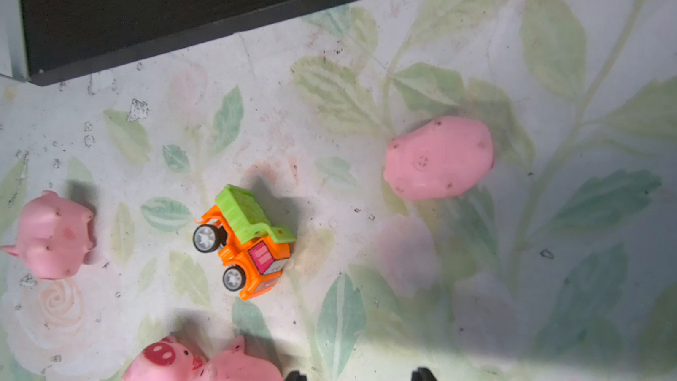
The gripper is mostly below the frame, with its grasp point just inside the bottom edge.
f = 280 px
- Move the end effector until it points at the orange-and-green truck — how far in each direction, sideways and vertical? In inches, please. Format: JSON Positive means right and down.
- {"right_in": -2.2, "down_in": -0.9}
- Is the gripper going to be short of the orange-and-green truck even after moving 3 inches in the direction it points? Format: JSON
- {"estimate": false}
